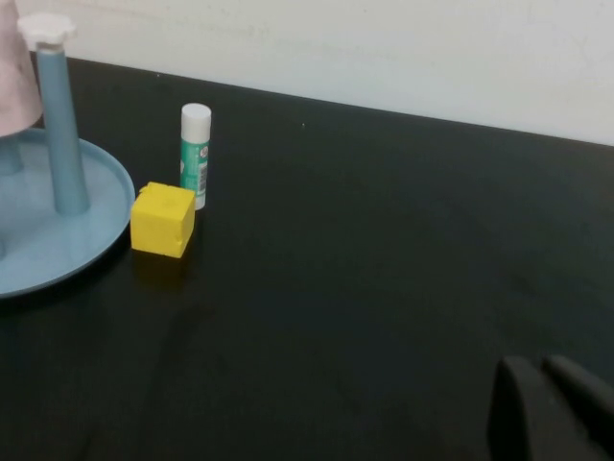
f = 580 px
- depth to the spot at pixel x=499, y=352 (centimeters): 40.1
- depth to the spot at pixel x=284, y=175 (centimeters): 51.0
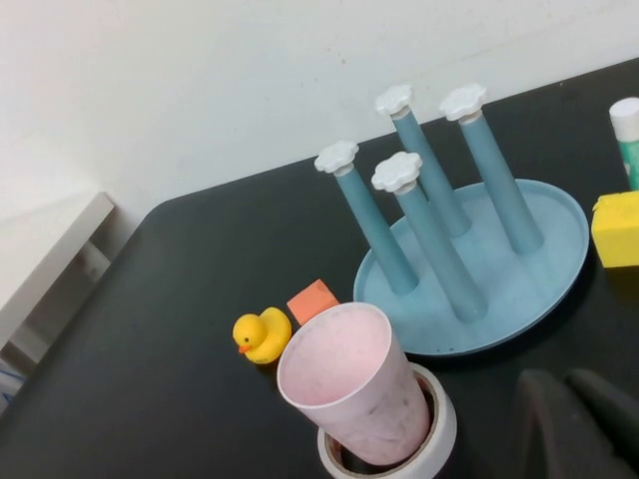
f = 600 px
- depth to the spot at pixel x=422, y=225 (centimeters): 37.8
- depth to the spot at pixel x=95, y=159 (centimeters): 93.6
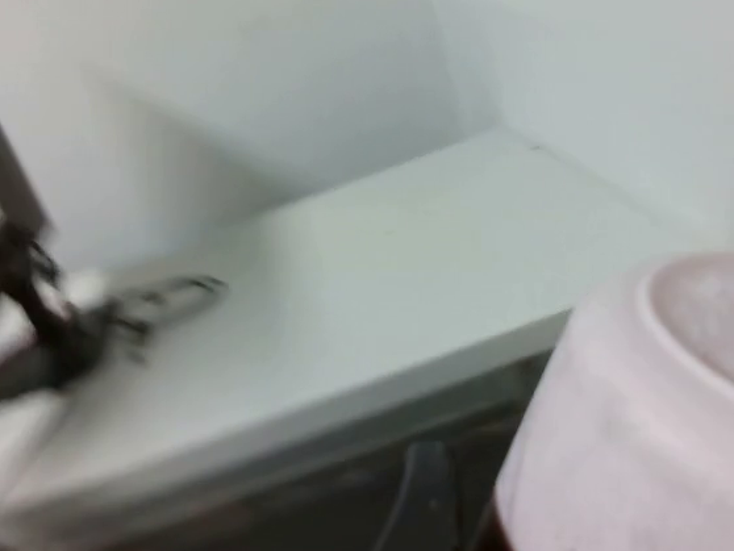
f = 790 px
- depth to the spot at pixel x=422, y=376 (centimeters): 76.9
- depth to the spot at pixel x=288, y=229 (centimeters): 113.8
